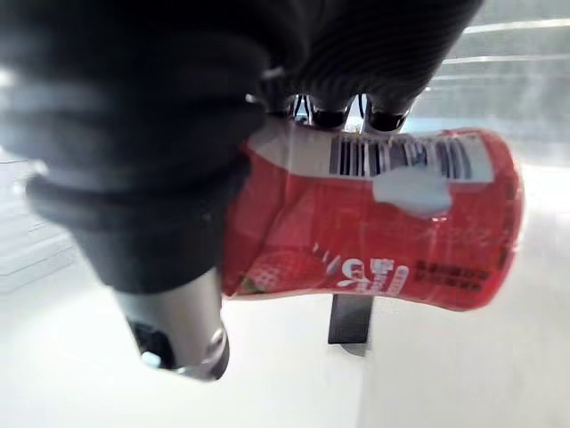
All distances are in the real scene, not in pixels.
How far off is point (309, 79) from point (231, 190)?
1.91 inches

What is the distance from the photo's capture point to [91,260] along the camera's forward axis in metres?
0.064

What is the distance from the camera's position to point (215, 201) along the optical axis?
6.3cm

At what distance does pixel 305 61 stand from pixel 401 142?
0.150 feet

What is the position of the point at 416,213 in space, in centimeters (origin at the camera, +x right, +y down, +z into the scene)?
(4.4, -0.4, 8.7)

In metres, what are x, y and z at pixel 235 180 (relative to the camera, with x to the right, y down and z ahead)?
(-0.010, -0.011, 0.066)

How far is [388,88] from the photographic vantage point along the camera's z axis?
3.68 inches

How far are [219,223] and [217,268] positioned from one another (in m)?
0.015

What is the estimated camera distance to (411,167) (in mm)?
90

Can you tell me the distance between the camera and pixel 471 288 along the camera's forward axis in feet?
0.303

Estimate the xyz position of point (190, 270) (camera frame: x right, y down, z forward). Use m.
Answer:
(-0.022, 0.012, 0.068)

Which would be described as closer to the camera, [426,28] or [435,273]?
[426,28]

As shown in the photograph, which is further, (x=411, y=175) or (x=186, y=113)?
(x=411, y=175)

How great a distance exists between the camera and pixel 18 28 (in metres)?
0.040

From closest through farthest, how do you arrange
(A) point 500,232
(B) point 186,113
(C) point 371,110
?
(B) point 186,113 → (A) point 500,232 → (C) point 371,110

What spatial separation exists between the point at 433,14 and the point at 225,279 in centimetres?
9.1

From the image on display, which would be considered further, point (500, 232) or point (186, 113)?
point (500, 232)

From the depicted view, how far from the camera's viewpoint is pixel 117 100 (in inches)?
1.77

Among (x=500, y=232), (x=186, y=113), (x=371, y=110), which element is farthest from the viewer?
(x=371, y=110)

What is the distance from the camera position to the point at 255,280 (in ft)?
0.296

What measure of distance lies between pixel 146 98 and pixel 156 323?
0.056 metres

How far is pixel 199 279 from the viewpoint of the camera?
2.80 inches

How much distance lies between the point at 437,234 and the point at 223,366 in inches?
3.29
